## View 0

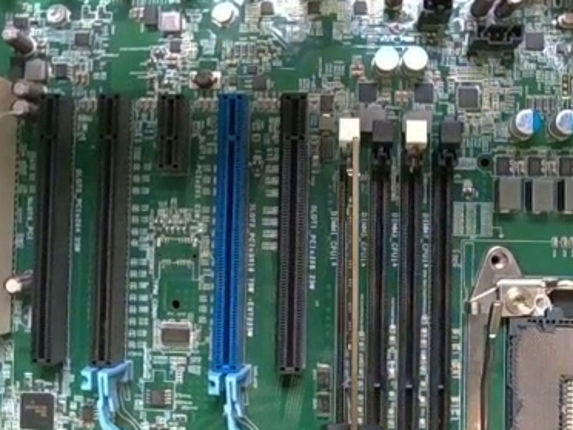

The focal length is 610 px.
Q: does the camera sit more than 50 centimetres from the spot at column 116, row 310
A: No.
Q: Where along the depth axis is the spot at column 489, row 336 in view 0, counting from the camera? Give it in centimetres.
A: It's 19.6 centimetres away.
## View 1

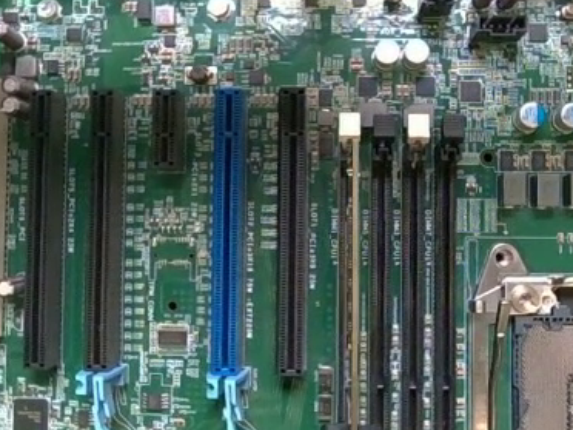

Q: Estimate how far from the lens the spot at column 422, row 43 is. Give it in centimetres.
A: Roughly 19.1 centimetres from the viewpoint.
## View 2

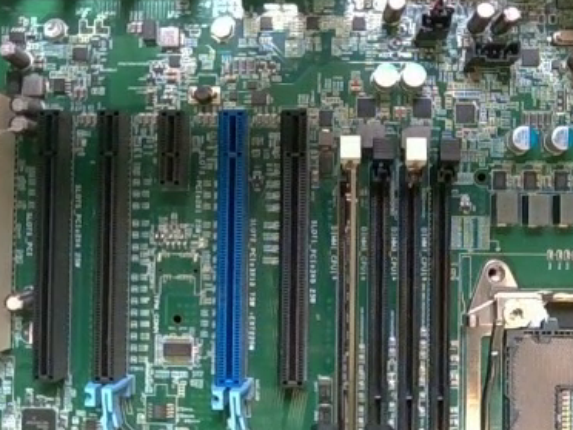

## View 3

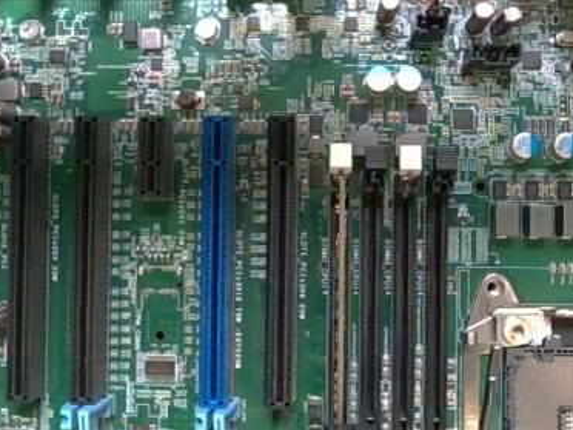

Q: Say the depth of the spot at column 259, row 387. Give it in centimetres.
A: 19.6 centimetres or so.
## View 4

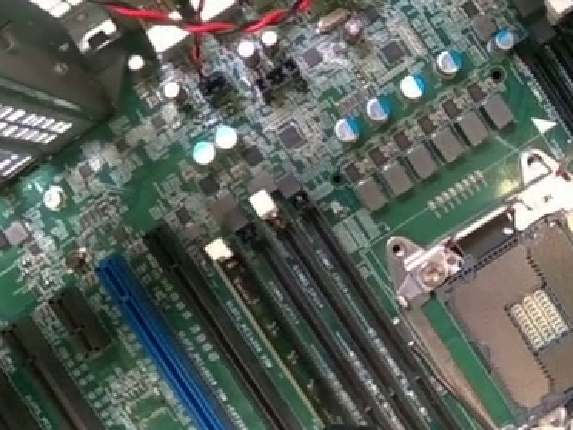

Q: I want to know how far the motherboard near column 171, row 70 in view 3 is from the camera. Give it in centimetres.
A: Its depth is about 20.1 centimetres.
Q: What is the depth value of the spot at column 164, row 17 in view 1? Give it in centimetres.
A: Approximately 20.6 centimetres.
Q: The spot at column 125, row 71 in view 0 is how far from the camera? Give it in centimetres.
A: The camera is 21.3 centimetres from the spot at column 125, row 71 in view 0.
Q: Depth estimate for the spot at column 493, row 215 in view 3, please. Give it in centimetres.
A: Maybe 19.0 centimetres.
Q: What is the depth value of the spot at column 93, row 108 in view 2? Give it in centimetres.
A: 21.3 centimetres from the camera.
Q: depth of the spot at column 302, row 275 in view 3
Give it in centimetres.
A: Roughly 19.6 centimetres.
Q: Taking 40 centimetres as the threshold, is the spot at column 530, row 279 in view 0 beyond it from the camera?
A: No.
